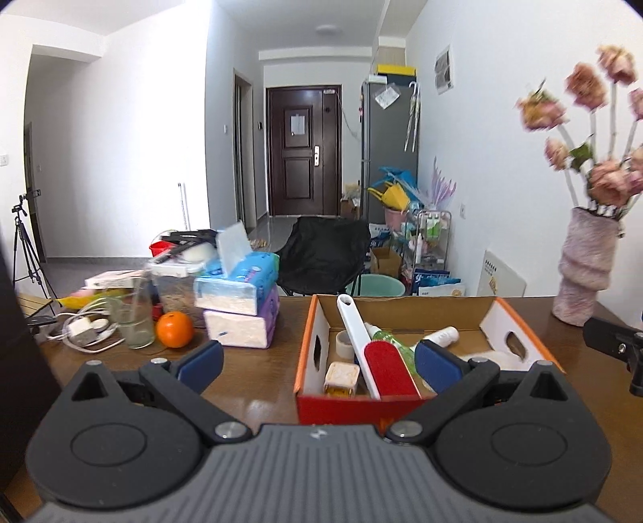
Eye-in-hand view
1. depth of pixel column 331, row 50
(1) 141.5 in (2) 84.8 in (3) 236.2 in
1
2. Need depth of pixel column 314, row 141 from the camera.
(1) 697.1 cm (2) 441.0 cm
2
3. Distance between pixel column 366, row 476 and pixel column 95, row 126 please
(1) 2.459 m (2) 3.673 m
2
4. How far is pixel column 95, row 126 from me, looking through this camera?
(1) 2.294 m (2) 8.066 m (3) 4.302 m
1
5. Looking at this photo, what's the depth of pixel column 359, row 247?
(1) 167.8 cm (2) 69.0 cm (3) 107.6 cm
1
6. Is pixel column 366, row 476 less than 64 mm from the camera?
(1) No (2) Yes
2
